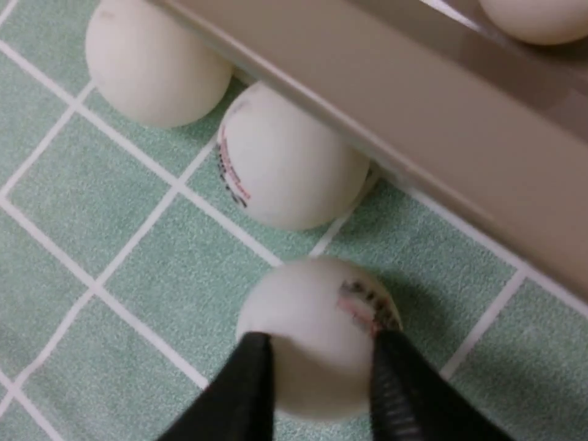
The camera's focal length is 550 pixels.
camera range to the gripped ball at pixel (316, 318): 11.1 centimetres
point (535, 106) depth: 15.2 centimetres
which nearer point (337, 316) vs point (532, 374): Point (337, 316)
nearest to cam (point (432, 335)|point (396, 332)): Point (396, 332)
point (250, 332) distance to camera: 11.6 centimetres
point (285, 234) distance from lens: 16.2 centimetres
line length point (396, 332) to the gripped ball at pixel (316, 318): 1.7 centimetres
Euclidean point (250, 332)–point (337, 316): 1.9 centimetres
